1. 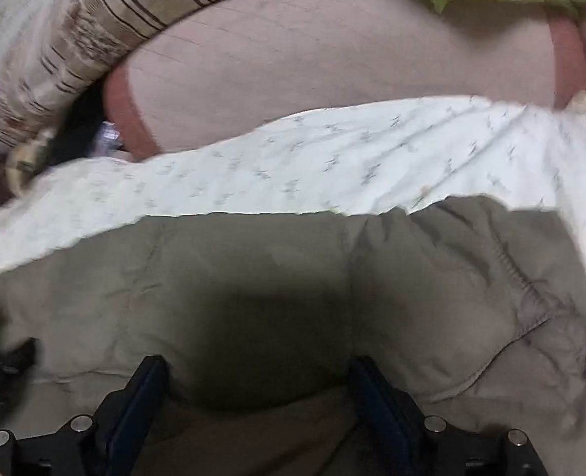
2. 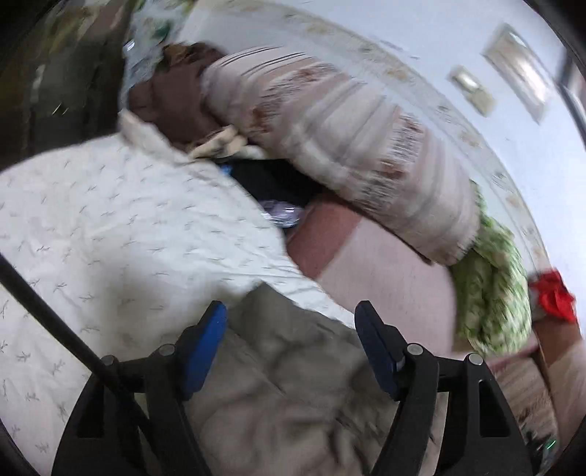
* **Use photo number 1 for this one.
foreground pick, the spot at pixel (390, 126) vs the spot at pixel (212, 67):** The spot at pixel (390, 126).
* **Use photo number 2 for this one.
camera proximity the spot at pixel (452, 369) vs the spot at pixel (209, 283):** The spot at pixel (452, 369).
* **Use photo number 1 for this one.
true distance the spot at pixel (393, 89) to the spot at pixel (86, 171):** 52.4 cm.
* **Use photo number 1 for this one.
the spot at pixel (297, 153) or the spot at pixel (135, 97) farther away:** The spot at pixel (135, 97).
